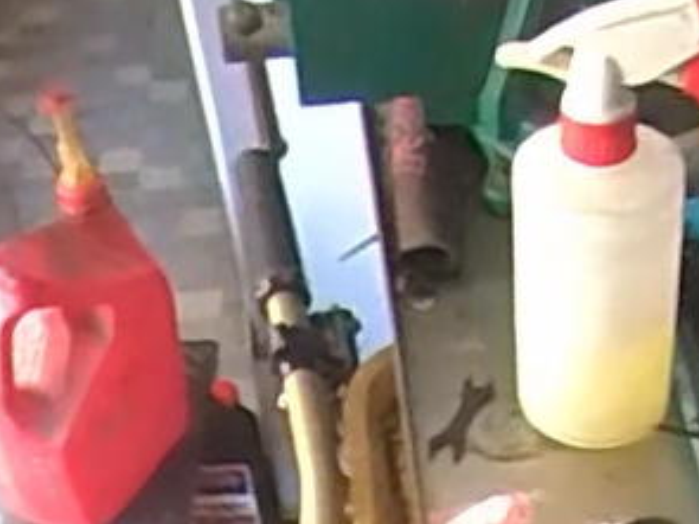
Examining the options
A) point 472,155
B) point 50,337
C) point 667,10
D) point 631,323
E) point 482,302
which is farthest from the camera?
point 50,337

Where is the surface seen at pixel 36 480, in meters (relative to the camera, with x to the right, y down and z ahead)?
(-0.306, 0.215, 1.437)

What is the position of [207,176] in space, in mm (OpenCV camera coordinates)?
(-231, -139, 2379)

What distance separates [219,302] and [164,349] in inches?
25.77

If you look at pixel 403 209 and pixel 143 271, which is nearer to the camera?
pixel 403 209

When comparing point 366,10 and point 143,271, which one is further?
point 143,271

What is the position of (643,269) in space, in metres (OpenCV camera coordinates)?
(0.122, 0.003, 0.593)

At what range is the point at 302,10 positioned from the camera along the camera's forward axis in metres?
0.771

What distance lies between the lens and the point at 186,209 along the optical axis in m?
2.376

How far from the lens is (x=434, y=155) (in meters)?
0.823

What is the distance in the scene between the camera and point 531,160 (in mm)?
598

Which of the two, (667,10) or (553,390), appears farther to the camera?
(553,390)

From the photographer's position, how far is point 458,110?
2.684 ft

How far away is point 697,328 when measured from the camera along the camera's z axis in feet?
2.237

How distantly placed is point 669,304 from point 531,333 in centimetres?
6.7

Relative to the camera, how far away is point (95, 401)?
56.54 inches

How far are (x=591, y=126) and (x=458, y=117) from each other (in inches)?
9.86

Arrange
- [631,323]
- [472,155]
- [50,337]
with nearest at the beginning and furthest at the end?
1. [631,323]
2. [472,155]
3. [50,337]

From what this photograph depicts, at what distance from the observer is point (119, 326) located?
1.457 metres

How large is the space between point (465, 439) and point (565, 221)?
13.5 cm

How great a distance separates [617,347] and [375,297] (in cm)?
52.4

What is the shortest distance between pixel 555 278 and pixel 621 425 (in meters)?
0.085

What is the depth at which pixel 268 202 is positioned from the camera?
0.979 m
